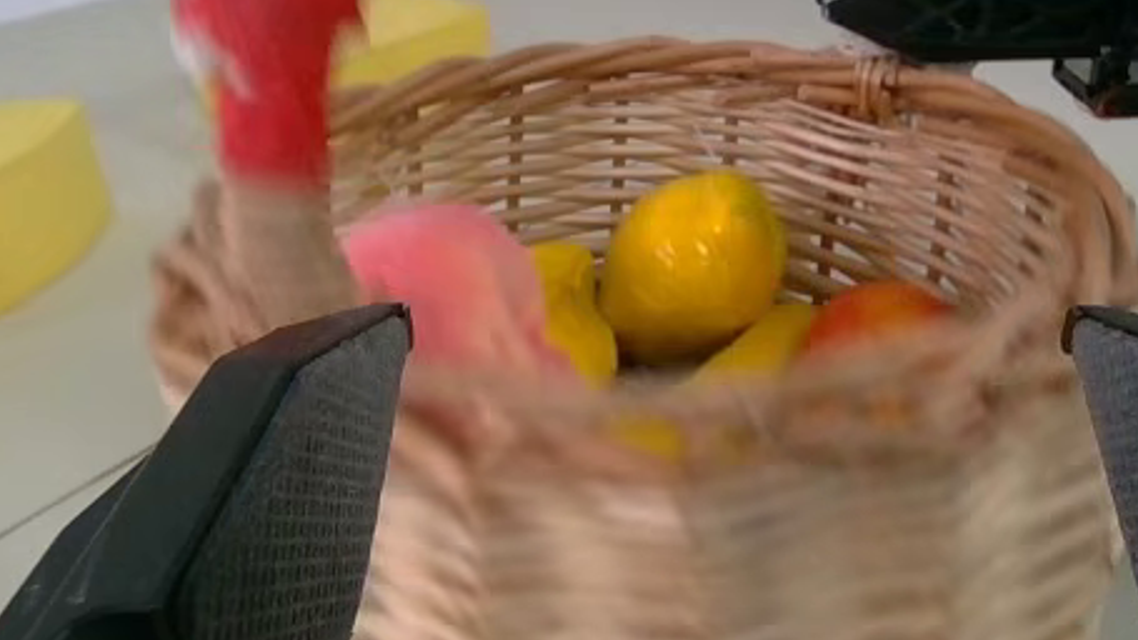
Does the yellow lemon-like fruit at (691,276) fit in 8 centimetres of space side to side? (yes/no)
Answer:
Yes.
